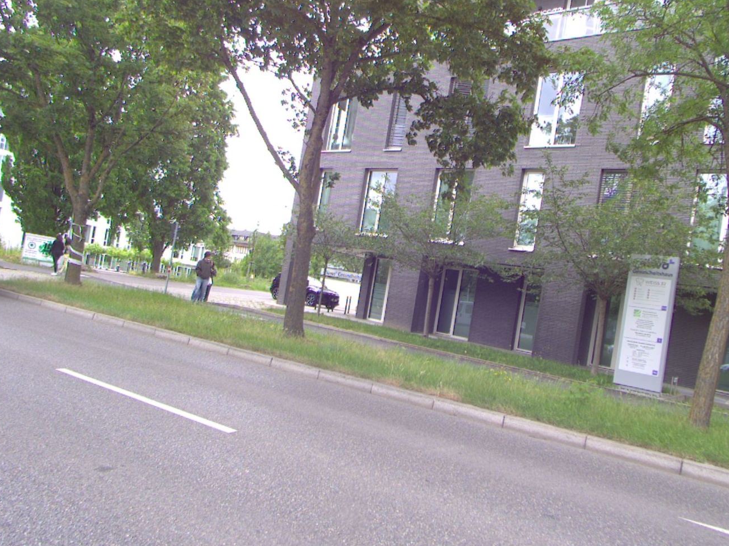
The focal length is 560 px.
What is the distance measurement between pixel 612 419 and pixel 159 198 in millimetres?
31323

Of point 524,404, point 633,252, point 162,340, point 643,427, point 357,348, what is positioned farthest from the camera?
point 633,252

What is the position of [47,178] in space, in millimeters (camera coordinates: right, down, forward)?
(-16112, -4604, 29252)

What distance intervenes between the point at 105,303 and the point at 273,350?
19.2ft

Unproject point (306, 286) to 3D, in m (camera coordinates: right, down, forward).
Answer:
(-1.24, 0.28, 11.97)

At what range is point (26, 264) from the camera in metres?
28.2

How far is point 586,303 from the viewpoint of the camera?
17.5m

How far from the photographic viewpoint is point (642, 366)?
1216cm

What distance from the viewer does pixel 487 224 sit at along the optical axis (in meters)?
16.0

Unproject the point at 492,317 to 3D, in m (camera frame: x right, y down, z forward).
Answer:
(4.81, 1.59, 20.51)

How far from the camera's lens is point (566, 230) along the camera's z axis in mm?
14884

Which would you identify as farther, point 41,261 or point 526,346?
point 41,261

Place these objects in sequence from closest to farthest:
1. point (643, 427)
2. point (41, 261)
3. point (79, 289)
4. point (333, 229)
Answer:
1. point (643, 427)
2. point (79, 289)
3. point (333, 229)
4. point (41, 261)

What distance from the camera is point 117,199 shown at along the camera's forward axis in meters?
31.1

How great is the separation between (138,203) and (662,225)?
97.3ft

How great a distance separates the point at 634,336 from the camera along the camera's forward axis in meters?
12.4

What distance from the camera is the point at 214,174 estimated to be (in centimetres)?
3422

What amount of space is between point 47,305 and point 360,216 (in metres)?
13.0

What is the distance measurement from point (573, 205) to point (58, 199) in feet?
84.9

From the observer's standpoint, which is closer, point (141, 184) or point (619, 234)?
point (619, 234)

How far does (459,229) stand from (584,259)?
3.74 metres

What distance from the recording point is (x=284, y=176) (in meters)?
11.4
